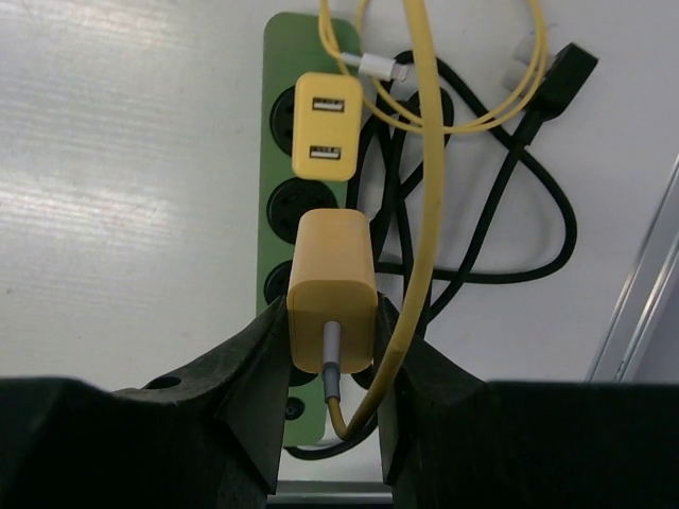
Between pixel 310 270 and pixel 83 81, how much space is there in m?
0.174

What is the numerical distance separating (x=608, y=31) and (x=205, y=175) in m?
0.248

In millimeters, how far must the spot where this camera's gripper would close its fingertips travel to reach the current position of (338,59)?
117

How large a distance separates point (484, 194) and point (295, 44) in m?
0.144

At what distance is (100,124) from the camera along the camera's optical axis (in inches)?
8.51

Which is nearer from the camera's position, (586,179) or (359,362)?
(359,362)

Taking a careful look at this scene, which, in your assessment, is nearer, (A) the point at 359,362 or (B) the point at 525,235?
(A) the point at 359,362

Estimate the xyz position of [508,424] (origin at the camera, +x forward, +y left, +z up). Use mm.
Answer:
(33, -13, -14)

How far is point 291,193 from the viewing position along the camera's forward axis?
213mm

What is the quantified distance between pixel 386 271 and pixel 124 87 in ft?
0.578

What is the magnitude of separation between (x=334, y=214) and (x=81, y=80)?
0.159m

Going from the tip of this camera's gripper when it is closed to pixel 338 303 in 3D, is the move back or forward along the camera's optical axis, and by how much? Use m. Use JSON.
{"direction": "back", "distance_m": 0.025}

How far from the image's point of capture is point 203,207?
23.9cm

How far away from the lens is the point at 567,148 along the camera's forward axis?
26.2cm

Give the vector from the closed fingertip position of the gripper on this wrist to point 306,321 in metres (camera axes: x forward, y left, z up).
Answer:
(-0.037, 0.006, 0.000)

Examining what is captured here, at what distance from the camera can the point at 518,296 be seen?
0.294 meters

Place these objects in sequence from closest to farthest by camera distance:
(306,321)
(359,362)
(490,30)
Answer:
(359,362) → (306,321) → (490,30)

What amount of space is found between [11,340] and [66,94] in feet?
0.495

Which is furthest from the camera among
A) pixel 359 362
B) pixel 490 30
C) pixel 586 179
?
pixel 586 179

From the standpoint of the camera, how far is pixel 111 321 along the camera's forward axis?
9.97 inches

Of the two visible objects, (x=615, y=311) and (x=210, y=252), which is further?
(x=615, y=311)

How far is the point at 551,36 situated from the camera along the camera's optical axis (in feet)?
0.776

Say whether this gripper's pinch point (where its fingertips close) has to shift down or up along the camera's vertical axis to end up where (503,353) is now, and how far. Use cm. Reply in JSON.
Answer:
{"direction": "down", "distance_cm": 5.7}

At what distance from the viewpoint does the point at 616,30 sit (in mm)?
241

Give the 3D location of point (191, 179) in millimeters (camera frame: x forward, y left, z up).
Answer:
(232, 87, 41)

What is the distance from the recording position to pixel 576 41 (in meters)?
0.240

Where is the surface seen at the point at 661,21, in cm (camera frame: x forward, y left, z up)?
(24.4, -18.5, 13.6)
